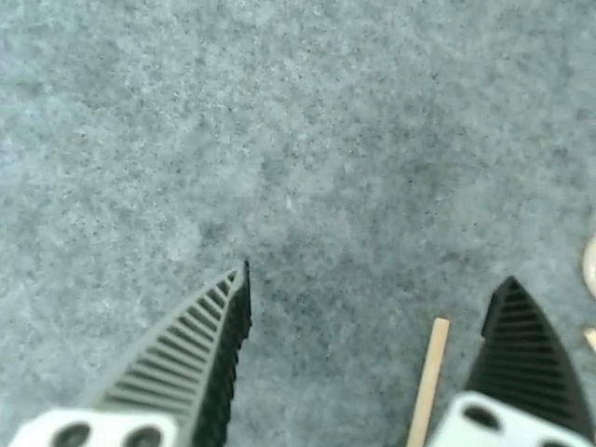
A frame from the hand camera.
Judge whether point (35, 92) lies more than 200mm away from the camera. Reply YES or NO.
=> NO.
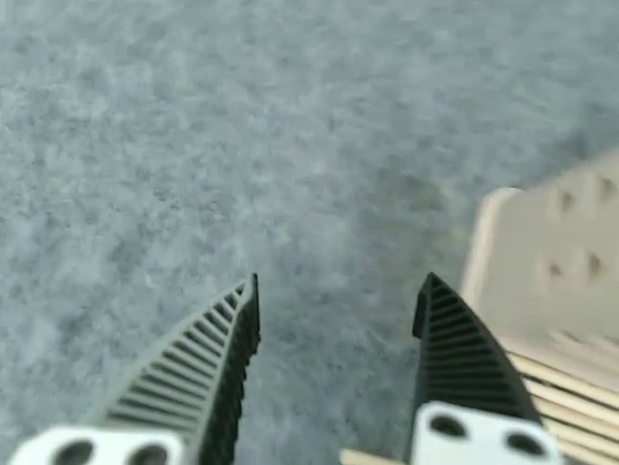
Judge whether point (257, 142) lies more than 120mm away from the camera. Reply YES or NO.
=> YES.
